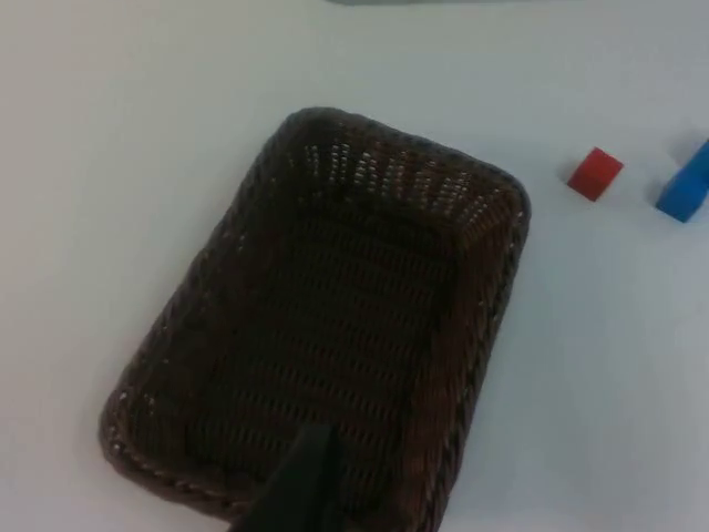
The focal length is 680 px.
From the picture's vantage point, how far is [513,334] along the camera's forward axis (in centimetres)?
50.5

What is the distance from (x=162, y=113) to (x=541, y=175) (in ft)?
1.063

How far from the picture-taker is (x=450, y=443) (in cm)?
38.8

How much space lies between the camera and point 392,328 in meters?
0.484

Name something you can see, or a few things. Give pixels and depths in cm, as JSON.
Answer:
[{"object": "blue block", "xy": [685, 186], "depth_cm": 57.0}]

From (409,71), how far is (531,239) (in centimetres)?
20.2

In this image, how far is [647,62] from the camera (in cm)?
69.3

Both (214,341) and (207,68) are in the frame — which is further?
(207,68)

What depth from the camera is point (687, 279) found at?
21.94 inches

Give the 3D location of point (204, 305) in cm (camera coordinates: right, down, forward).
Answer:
(-9.8, 1.7, 43.0)

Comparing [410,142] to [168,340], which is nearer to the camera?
[168,340]

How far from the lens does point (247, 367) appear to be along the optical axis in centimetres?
45.6

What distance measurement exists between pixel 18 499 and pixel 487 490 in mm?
285

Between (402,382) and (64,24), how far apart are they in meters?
0.427

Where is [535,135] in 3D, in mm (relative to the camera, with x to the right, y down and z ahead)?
(159, -128, 615)

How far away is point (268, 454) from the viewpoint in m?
0.429

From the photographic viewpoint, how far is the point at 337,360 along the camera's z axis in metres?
0.466
